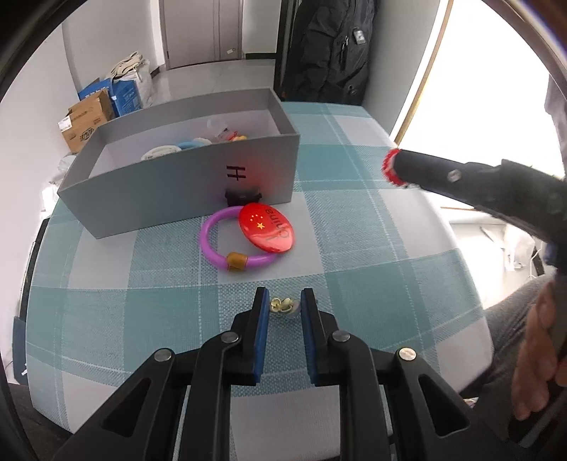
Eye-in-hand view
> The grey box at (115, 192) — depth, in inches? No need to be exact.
It's about 4 in away.
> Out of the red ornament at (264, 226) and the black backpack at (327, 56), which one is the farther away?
The black backpack lies farther out.
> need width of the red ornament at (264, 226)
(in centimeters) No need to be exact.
4 cm
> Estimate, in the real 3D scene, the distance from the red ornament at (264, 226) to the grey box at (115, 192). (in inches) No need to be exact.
Just about 4 in.
